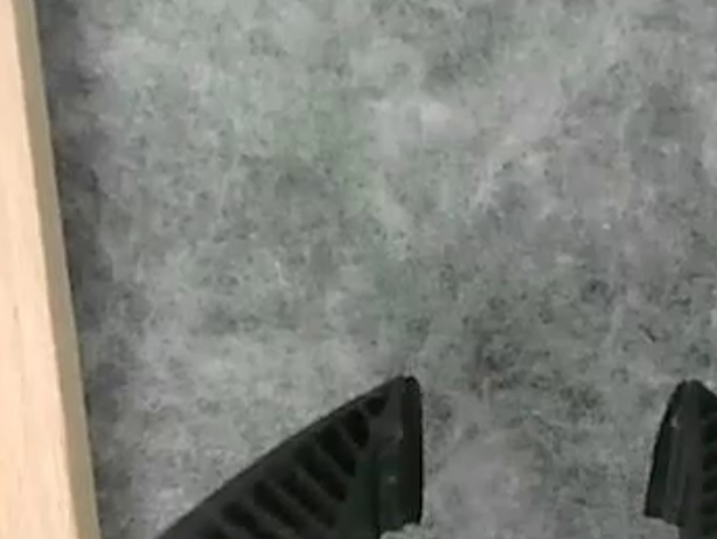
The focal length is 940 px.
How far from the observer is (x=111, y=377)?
13.8cm

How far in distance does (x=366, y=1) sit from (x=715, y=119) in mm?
54

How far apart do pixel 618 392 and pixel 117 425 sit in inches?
2.86

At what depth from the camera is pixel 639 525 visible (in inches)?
5.52

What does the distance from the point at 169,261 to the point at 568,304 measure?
0.06 meters

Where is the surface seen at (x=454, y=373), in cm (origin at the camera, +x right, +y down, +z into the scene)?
(1.4, 1.5, 13.8)

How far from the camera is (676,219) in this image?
0.14 metres

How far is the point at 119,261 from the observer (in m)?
0.14

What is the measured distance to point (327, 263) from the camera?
137 millimetres

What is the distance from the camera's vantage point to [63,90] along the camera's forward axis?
0.14 meters

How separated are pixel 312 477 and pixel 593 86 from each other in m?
0.07

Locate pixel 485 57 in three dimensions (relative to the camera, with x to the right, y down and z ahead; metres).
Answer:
(0.018, -0.031, 0.134)

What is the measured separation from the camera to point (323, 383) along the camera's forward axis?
5.43 inches

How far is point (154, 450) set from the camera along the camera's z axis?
0.14m

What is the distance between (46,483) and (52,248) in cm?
3.1

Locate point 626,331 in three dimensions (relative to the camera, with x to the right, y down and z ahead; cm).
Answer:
(4.0, 0.9, 13.8)

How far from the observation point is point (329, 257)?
0.449 feet
